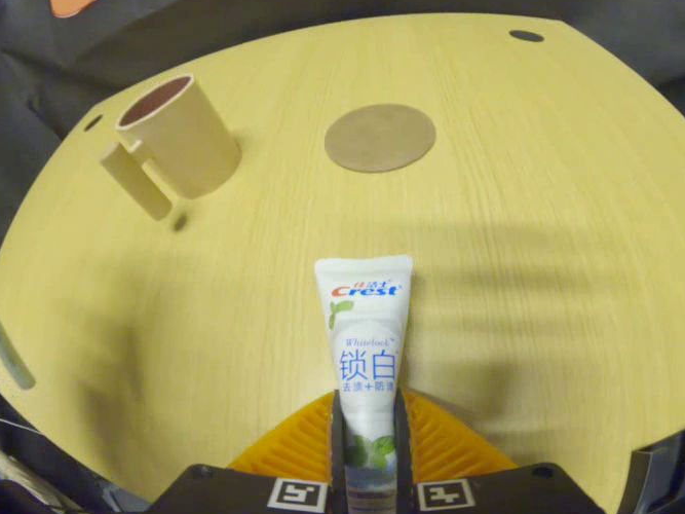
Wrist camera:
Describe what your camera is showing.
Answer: A gripper with orange fingers is at a white Crest toothpaste tube over a light wooden table, with a mug and a round brown coaster farther back.
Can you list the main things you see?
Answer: Mug, round coaster, toothpaste tube, wooden table, gripper
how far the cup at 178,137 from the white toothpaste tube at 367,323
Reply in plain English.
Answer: 20.0 cm or so.
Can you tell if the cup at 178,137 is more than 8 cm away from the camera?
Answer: yes
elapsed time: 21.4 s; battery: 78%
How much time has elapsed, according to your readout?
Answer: The elapsed time is 21.4 s.
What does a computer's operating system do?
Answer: It manages the computer's hardware and lets other programs run on it.
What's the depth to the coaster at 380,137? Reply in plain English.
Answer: About 25.0 cm.
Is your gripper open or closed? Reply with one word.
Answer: Closed
